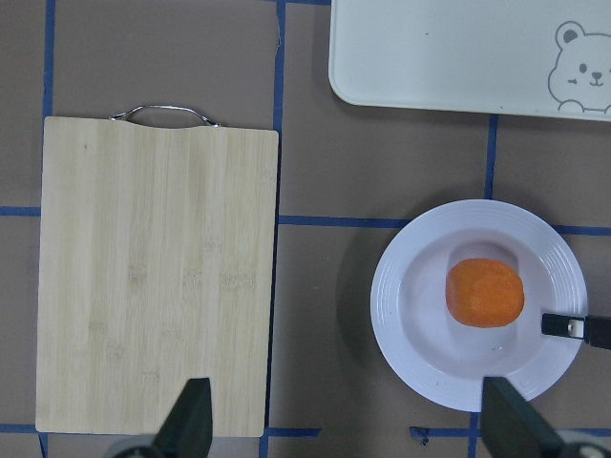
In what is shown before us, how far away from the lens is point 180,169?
1.527 feet

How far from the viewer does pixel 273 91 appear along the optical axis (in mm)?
478

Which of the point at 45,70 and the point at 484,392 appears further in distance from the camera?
the point at 45,70

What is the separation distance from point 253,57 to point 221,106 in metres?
0.062

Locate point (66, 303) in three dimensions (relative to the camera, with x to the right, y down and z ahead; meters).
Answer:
(-0.257, 0.080, 0.465)

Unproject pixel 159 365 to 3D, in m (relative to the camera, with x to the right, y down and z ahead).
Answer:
(-0.161, 0.148, 0.474)

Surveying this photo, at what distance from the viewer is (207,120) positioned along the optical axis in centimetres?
47.4

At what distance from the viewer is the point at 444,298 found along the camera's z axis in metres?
0.498

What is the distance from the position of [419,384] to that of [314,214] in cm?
21.6

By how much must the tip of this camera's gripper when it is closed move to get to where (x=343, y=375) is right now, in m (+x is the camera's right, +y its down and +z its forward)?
(0.026, 0.109, 0.340)

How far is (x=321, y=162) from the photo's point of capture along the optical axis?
48.6cm

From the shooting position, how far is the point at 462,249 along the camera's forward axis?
0.485 meters

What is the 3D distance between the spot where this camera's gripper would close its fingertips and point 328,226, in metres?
0.336

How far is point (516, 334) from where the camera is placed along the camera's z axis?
50.1cm

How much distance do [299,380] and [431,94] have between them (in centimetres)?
35.0

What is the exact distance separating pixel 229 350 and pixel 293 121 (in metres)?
0.259

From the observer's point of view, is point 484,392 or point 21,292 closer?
point 484,392

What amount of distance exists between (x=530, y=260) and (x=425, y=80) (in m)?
0.229

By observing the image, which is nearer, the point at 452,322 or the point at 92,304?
the point at 92,304

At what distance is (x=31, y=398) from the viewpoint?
0.478m

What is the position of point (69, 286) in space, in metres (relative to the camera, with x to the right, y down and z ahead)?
(-0.254, 0.062, 0.465)

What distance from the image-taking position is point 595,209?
0.510 m

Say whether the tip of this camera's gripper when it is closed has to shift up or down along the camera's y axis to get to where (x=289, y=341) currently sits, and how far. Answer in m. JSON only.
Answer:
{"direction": "down", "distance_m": 0.068}

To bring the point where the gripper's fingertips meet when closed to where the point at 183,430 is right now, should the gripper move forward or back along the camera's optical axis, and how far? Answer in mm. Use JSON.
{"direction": "back", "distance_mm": 44}

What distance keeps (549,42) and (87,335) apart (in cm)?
59.8
